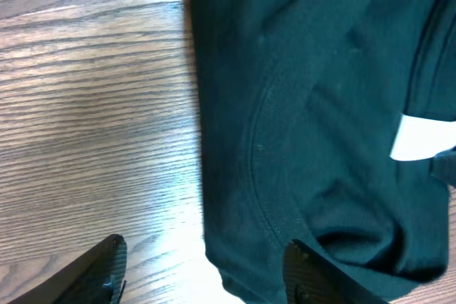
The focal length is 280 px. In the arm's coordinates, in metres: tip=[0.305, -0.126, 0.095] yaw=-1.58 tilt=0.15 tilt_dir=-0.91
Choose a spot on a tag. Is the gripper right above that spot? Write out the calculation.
Tag: pixel (428, 136)
Spot straight below the gripper: (188, 147)
Gap right in the image ~ 0.184 m
Gap up in the image ~ 0.007 m
Image right, in the arm's axes = (cos(yaw), sin(yaw)) = (cos(-1.58), sin(-1.58)) = (-0.009, -1.000)
Image up, in the arm's axes = (-sin(yaw), cos(yaw)) = (1.000, -0.009)
Move = gap right * image right + gap up * image up = 0.184 * (-0.009, -1.000) + 0.007 * (1.000, -0.009) = (0.005, -0.184) m
Goal = tip + move = (0.305, -0.126) + (0.005, -0.184) = (0.310, -0.310) m
Length of the move = sqrt(0.005**2 + (-0.184)**2) = 0.184 m
Lined up (within 0.02 m)? 0.184 >= 0.02, so no
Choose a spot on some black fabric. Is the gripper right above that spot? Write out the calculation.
Black fabric: pixel (316, 67)
Spot straight below the gripper: (188, 147)
Gap right in the image ~ 0.081 m
Gap up in the image ~ 0.056 m
Image right, in the arm's axes = (cos(yaw), sin(yaw)) = (cos(-1.58), sin(-1.58)) = (-0.009, -1.000)
Image up, in the arm's axes = (-sin(yaw), cos(yaw)) = (1.000, -0.009)
Move = gap right * image right + gap up * image up = 0.081 * (-0.009, -1.000) + 0.056 * (1.000, -0.009) = (0.055, -0.082) m
Goal = tip + move = (0.305, -0.126) + (0.055, -0.082) = (0.360, -0.208) m
Length of the move = sqrt(0.055**2 + (-0.082)**2) = 0.099 m
Lined up (within 0.02 m)? 0.099 >= 0.02, so no
